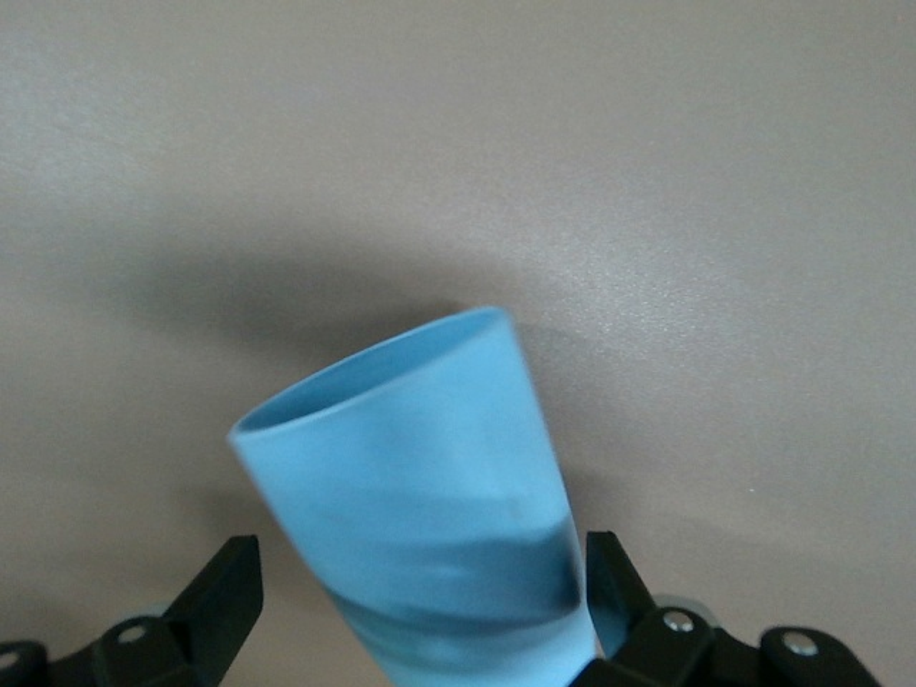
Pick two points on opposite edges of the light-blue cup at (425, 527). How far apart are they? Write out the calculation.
Actual span ≈ 6.5 cm
Endpoints: (310, 567), (561, 482)
Span in pixels = √((561 - 310)² + (567 - 482)²) = 265 px
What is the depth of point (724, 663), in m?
0.098
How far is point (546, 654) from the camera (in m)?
0.135
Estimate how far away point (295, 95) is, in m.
0.174
